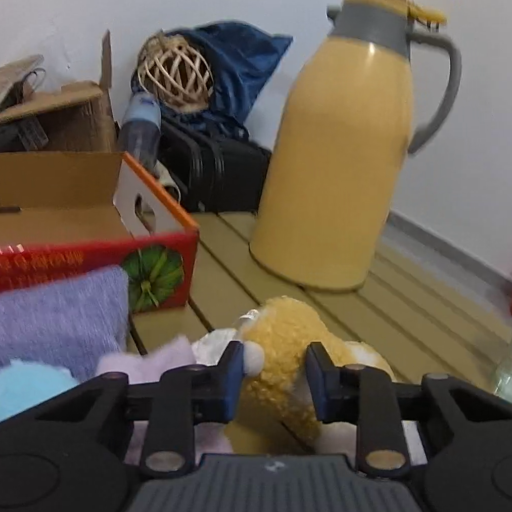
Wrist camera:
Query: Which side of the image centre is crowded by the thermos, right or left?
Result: right
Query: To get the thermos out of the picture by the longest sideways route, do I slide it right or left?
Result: left
